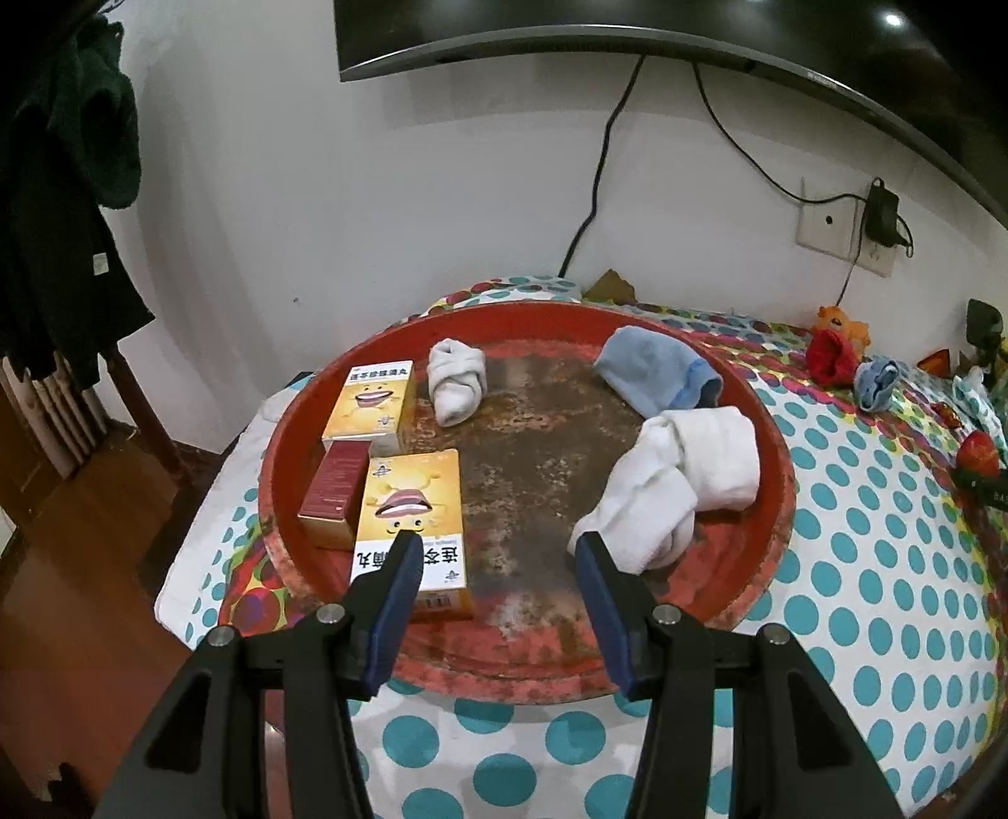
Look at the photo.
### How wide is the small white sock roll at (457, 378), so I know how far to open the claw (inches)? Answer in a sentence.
The estimated width of the small white sock roll at (457, 378) is 1.6 inches.

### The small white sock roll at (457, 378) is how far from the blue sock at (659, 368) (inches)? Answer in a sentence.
The 3D distance between the blue sock at (659, 368) and the small white sock roll at (457, 378) comes to 5.5 inches.

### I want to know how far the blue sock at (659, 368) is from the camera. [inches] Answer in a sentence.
Seen from the camera, the blue sock at (659, 368) lies at a depth of 9.8 inches.

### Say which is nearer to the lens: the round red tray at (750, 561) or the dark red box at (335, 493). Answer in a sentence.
In this photo, of the round red tray at (750, 561) and the dark red box at (335, 493), the one closer to the camera is the round red tray.

